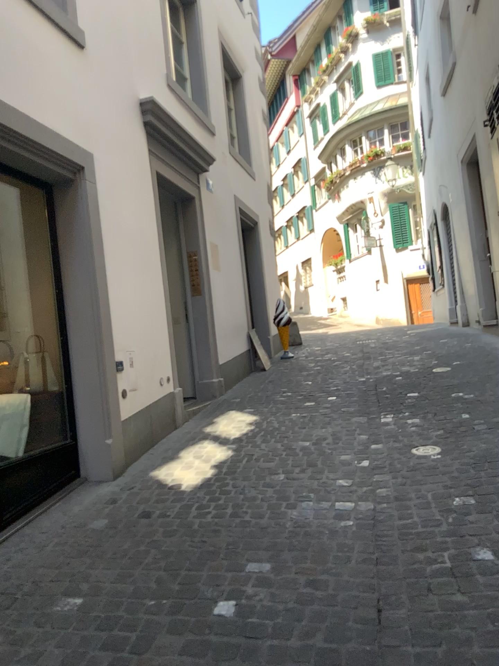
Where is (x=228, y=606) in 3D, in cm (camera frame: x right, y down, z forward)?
(-8, 106, 214)

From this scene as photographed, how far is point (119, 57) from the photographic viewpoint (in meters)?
4.66

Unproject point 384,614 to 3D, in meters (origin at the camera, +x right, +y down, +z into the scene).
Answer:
(0.49, 1.03, 2.01)

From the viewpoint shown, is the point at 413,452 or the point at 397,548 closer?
the point at 397,548

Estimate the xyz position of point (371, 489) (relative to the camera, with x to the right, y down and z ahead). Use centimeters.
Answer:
(68, 89, 310)

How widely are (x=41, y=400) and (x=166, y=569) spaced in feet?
5.39

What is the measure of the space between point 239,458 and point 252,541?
50.5 inches

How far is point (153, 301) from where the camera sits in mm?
4828

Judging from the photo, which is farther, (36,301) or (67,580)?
(36,301)

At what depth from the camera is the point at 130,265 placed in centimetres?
445

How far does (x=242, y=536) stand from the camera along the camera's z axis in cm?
269

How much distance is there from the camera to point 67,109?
12.1 feet

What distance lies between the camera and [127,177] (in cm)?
454

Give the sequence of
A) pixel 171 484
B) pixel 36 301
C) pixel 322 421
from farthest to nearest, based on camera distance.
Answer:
pixel 322 421
pixel 36 301
pixel 171 484

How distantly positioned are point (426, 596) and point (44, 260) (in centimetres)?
330

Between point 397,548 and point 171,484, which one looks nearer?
point 397,548

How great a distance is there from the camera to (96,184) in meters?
3.97

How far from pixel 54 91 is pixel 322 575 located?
324 cm

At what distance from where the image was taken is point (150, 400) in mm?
4570

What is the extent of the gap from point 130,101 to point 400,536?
4.05m

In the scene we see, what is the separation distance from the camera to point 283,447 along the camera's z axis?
4.05 metres

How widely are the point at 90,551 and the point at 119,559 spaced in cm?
20

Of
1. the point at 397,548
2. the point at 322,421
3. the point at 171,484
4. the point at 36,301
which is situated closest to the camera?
the point at 397,548
